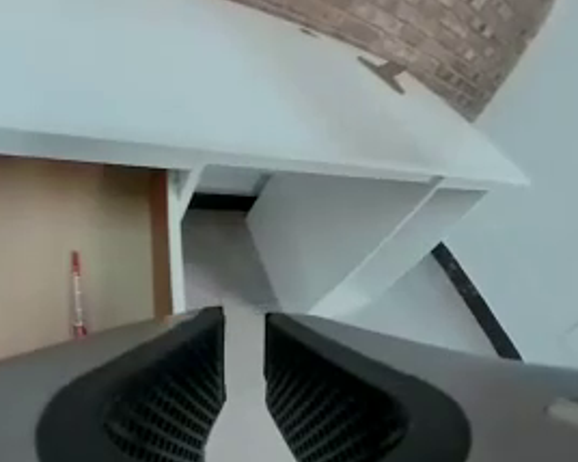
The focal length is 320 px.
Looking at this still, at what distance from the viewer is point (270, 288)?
1.157m

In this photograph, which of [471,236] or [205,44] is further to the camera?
[471,236]

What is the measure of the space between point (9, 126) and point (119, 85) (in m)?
0.114

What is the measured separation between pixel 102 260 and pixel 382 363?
425 mm

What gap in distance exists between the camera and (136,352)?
80mm

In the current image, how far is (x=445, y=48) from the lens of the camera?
1.092 m

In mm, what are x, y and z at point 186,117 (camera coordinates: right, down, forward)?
(-92, -101, 271)

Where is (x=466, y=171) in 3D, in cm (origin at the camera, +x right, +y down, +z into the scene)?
(33.3, -9.8, 57.8)

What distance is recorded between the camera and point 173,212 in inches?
14.77

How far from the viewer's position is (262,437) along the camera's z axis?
84.0cm

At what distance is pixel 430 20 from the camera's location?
0.960 meters

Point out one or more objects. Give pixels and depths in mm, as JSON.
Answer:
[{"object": "drawer", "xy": [39, 266], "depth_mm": 354}]

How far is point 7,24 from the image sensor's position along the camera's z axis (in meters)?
0.217

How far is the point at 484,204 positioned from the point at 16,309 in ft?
6.052

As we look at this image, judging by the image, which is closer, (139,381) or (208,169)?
(139,381)

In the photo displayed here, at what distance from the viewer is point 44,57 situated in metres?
0.220

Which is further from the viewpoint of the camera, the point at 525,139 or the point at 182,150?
the point at 525,139

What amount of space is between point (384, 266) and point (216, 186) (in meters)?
0.653
